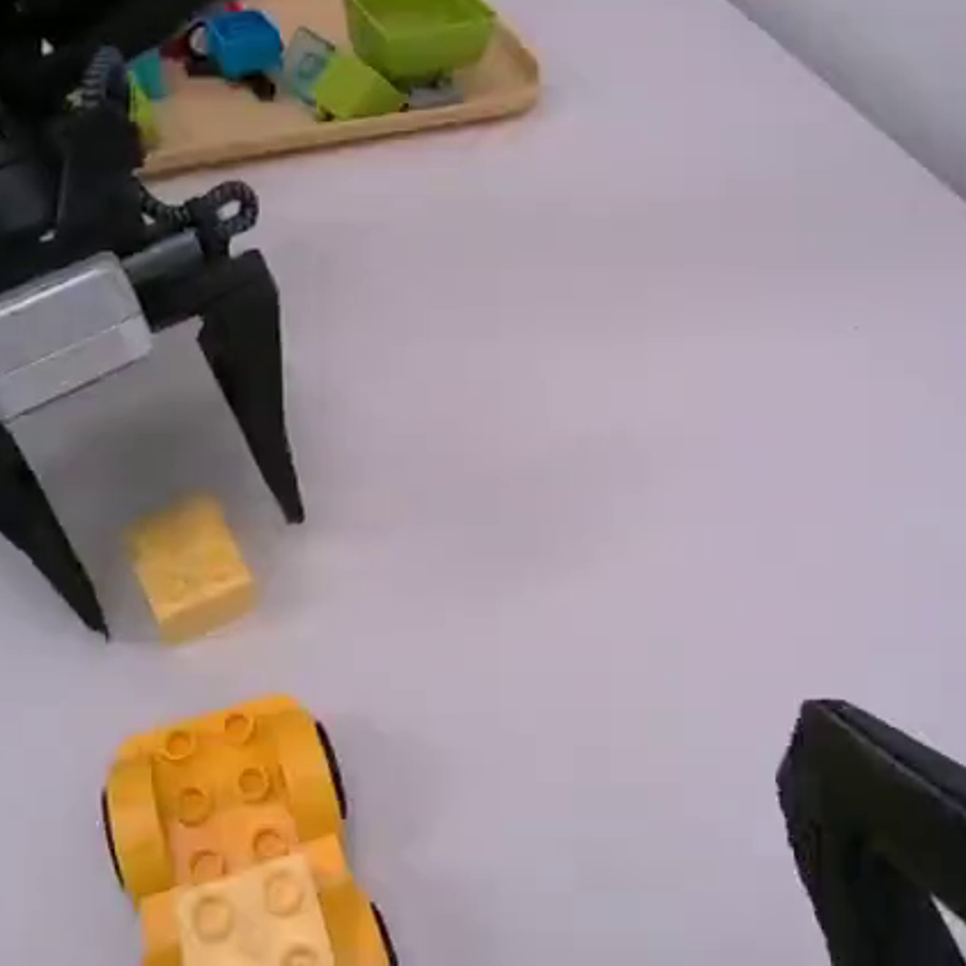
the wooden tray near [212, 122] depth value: 18 inches
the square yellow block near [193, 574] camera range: 11 inches
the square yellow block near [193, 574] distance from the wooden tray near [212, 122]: 11 inches
